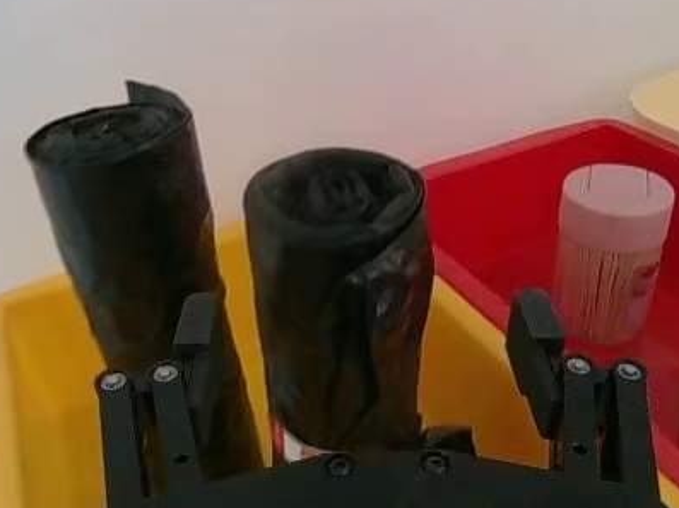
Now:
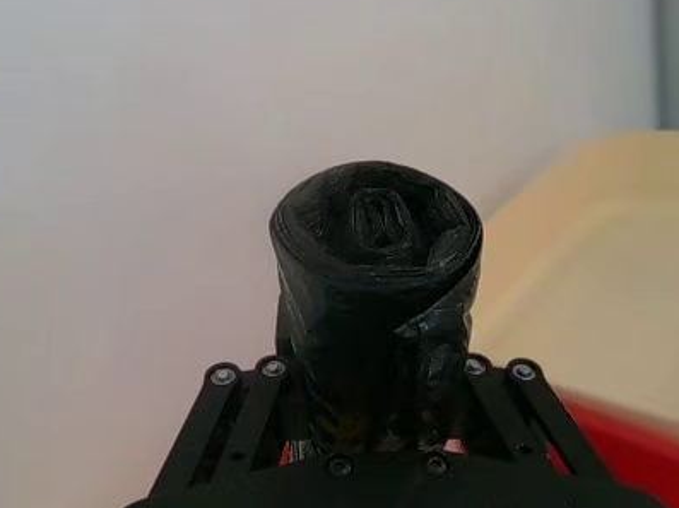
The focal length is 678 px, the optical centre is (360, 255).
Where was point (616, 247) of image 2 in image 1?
out of view
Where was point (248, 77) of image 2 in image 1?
out of view
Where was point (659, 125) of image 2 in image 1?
out of view
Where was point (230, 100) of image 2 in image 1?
out of view
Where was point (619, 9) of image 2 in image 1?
out of view
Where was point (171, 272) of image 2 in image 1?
out of view
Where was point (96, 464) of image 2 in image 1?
[278, 134]
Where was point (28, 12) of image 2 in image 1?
out of view
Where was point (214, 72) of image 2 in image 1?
out of view
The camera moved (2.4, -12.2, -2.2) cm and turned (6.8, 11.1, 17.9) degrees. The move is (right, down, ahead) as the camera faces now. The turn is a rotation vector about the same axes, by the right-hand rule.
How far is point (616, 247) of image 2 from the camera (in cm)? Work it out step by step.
In image 1: out of view, so can't triangulate
Estimated depth ≈ 61.7 cm
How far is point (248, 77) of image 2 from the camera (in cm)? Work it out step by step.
In image 1: out of view, so can't triangulate
Estimated depth ≈ 43.4 cm
